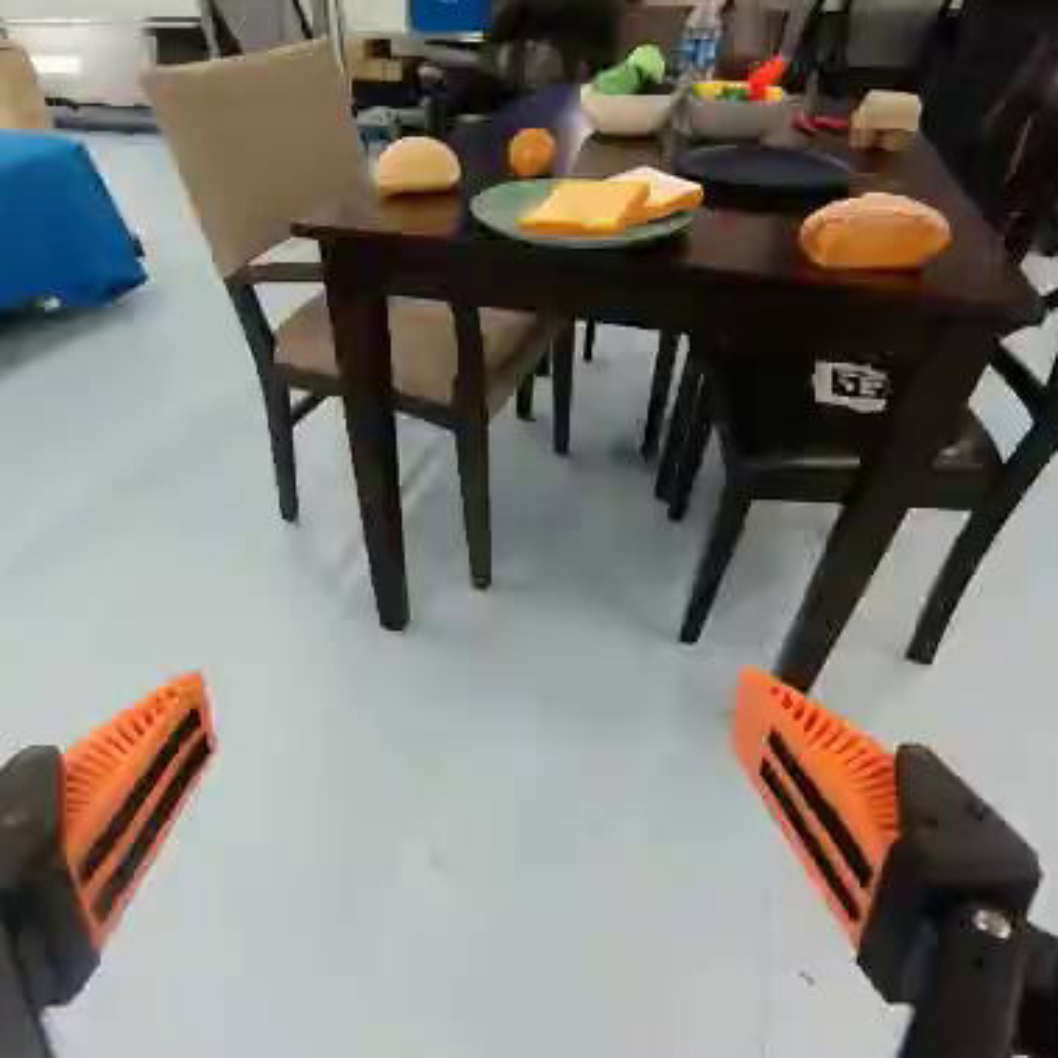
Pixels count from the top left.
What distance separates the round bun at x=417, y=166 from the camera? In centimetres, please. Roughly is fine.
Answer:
About 81 centimetres.
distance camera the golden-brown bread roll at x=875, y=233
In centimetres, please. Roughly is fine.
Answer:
Roughly 62 centimetres.
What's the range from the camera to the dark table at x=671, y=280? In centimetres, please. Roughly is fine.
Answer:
The dark table at x=671, y=280 sits about 67 centimetres away.
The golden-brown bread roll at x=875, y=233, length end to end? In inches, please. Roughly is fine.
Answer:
5 inches.
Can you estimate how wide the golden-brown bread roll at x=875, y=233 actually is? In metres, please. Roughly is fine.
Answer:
Probably around 0.07 metres.
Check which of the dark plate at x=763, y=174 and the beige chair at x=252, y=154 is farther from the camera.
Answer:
The beige chair is deeper.
